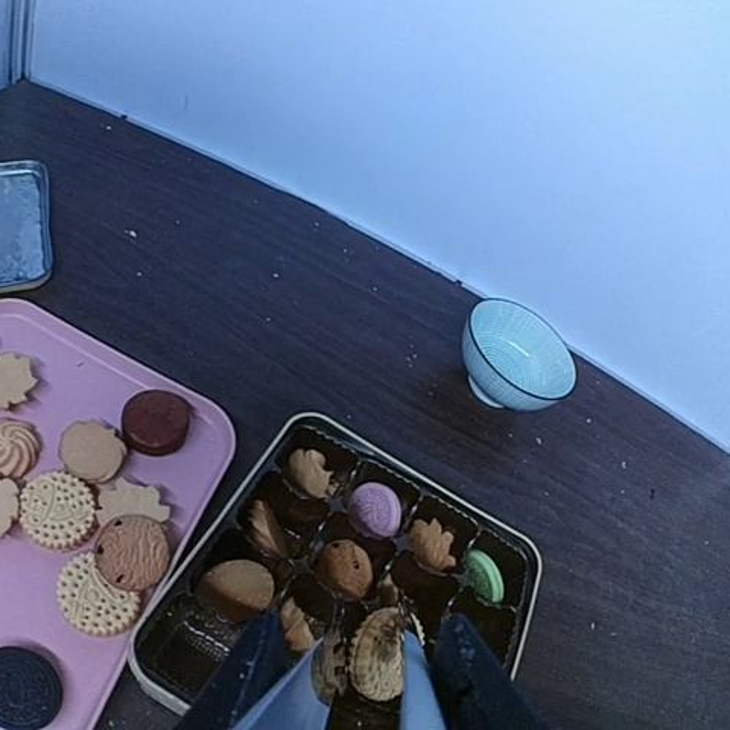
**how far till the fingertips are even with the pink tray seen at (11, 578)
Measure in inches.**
Still 3.7 inches.

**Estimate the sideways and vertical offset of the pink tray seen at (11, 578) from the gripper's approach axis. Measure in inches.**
The gripper should go 7.4 inches left and 4.4 inches down.

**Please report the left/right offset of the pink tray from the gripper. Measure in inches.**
About 7.4 inches left.

